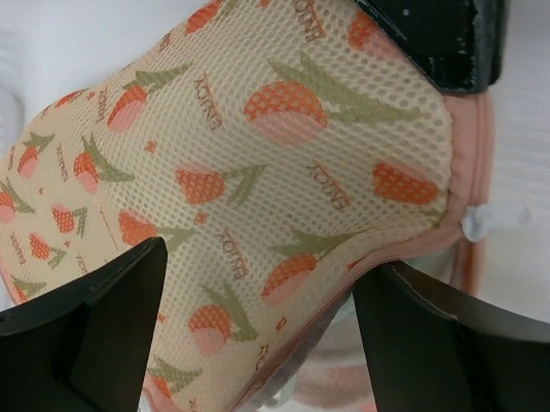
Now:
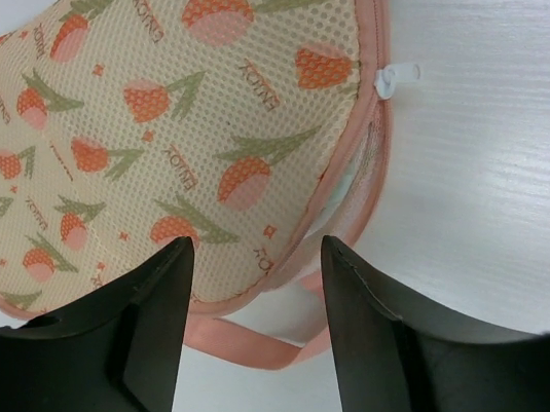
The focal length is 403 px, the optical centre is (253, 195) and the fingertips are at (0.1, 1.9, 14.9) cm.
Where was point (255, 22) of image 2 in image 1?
[328, 128]
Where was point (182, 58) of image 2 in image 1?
[241, 149]
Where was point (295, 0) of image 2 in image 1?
[379, 113]
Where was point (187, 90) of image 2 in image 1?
[245, 180]
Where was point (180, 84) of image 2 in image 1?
[238, 173]
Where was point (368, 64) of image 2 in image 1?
[458, 195]
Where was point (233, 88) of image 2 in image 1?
[298, 184]
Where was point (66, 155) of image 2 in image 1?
[113, 225]
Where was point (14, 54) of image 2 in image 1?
[79, 115]
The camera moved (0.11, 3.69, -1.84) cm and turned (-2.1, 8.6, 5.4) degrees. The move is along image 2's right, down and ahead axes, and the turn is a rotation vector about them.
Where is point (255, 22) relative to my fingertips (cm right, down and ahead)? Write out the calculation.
Same point in image 1: (328, 128)
Lens distortion: small
Without the rotation = (328, 128) rotated by (2.1, -8.6, -5.4) degrees = (260, 110)
Disparity in y = 110 − 22 = 88 px
Pixels from centre = 110 − 195 = -85 px
Depth = (focal length × move down − pixels from centre × move ahead) / disparity = (403 × 3.69 − (-85) × (-1.84)) / 88 = (1487.07 − 156.4) / 88 = 1330.67 / 88 = 15.1 cm
Right of the camera = (x − centre x) × depth / focal length = (255 − 253) × 15.1 / 403 = 0.1 cm
Down from the camera = (y − centre y) × depth / focal length = (22 − 195) × 15.1 / 403 = -6.5 cm
Offset = (right, down, depth) − fingertips = (0.1, -6.5, 15.1) − (0.1, 1.9, 14.9) = (0.0, -8.4, 0.2) cm
Is that point where the fingertips would close? no
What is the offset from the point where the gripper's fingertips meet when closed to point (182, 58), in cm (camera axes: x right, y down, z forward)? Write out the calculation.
Same point in image 1: (241, 149)
Lens distortion: small
Without the rotation = (241, 149) rotated by (2.1, -8.6, -5.4) degrees = (174, 137)
Disparity in y = 137 − 58 = 79 px
Pixels from centre = 137 − 195 = -58 px
Depth = (focal length × move down − pixels from centre × move ahead) / disparity = (403 × 3.69 − (-58) × (-1.84)) / 79 = (1487.07 − 106.72) / 79 = 1380.35 / 79 = 17.5 cm
Right of the camera = (x − centre x) × depth / focal length = (182 − 253) × 17.5 / 403 = -3.1 cm
Down from the camera = (y − centre y) × depth / focal length = (58 − 195) × 17.5 / 403 = -5.9 cm
Offset = (right, down, depth) − fingertips = (-3.1, -5.9, 17.5) − (0.1, 1.9, 14.9) = (-3.2, -7.8, 2.6) cm
Is that point where the fingertips would close? no
